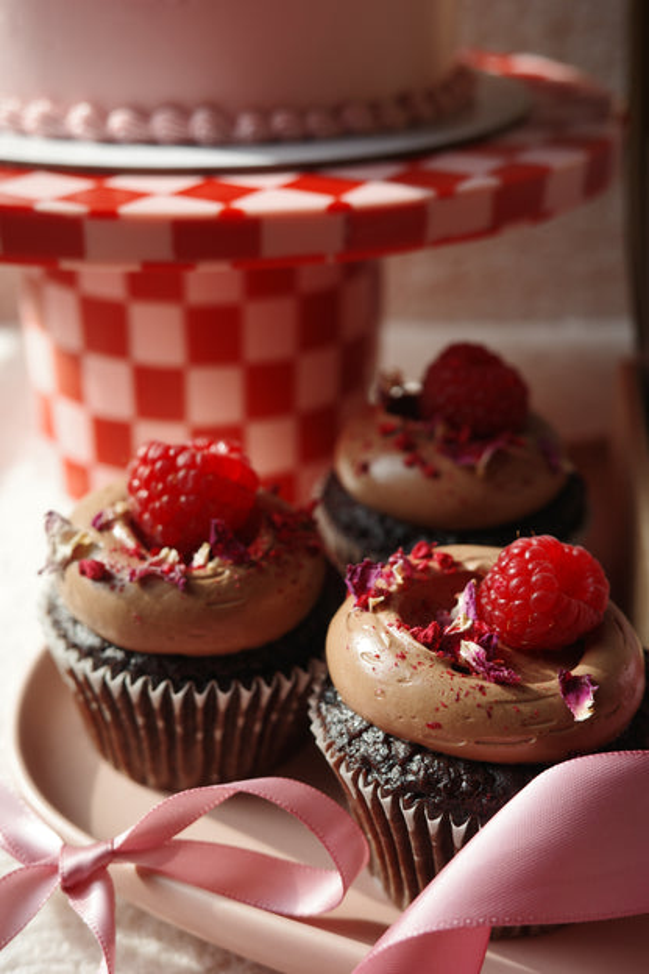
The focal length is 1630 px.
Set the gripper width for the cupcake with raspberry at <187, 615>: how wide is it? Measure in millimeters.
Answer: about 67 mm
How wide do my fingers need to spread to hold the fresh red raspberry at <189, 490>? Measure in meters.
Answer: about 0.024 m
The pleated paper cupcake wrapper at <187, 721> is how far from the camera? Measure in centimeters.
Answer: about 37.5 cm
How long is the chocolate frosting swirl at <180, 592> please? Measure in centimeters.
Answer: about 6.0 cm
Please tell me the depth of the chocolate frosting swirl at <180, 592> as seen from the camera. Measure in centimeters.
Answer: about 36.0 cm
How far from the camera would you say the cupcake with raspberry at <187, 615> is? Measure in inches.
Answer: about 14.2 in
